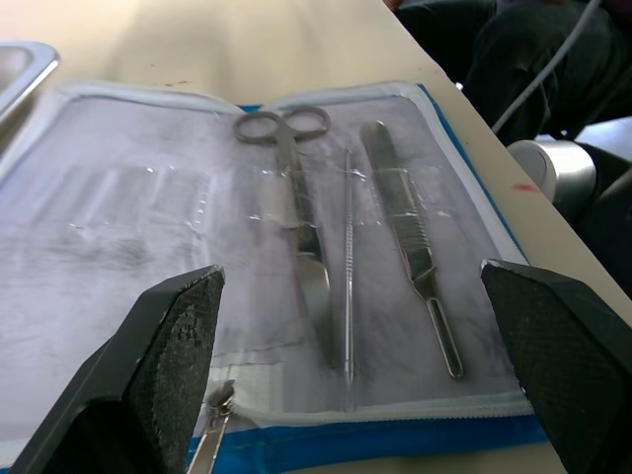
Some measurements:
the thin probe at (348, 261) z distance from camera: 119 mm.
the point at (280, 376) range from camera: 97 mm.
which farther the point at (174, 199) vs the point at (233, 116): The point at (233, 116).
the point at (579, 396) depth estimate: 65 mm.
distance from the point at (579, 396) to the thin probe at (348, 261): 67 mm.
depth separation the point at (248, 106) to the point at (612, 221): 69 mm.
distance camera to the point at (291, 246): 125 mm.
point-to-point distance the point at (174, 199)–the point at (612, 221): 288 mm.
